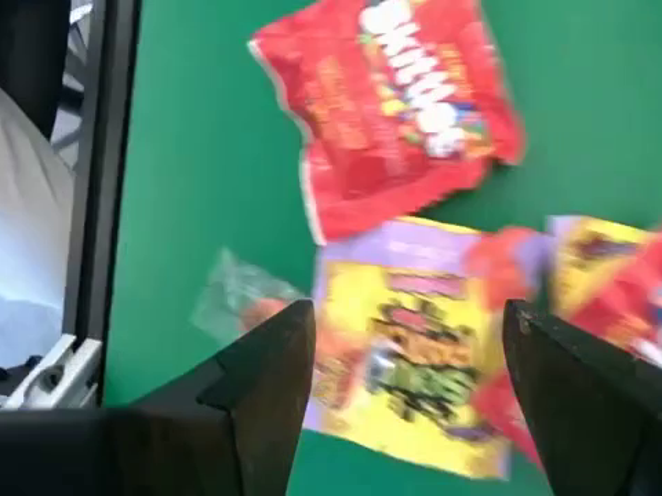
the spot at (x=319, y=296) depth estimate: 6 inches
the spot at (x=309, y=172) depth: 6 inches
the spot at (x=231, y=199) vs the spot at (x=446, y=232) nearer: The spot at (x=446, y=232)
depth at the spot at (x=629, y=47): 5 inches
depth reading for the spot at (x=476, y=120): 6 inches
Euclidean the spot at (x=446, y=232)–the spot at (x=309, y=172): 2 inches
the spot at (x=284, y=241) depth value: 7 inches
